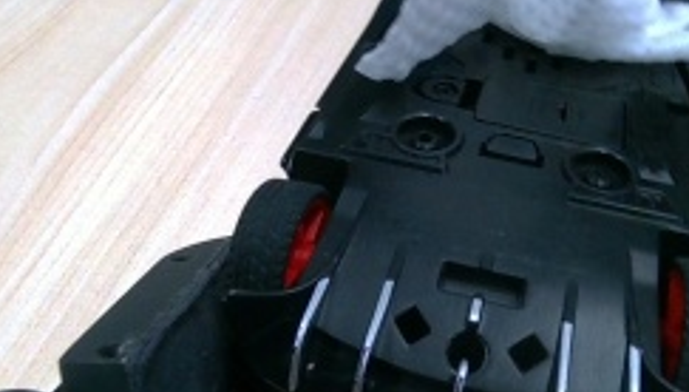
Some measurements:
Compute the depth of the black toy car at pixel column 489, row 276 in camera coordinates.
Approx. 7.4 centimetres.
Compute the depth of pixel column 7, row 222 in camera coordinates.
Approx. 15.0 centimetres.
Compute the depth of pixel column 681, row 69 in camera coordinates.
Approx. 10.5 centimetres.
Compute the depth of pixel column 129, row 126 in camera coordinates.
Approx. 16.4 centimetres.
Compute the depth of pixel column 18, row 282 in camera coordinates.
Approx. 14.0 centimetres.
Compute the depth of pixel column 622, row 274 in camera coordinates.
Approx. 7.2 centimetres.
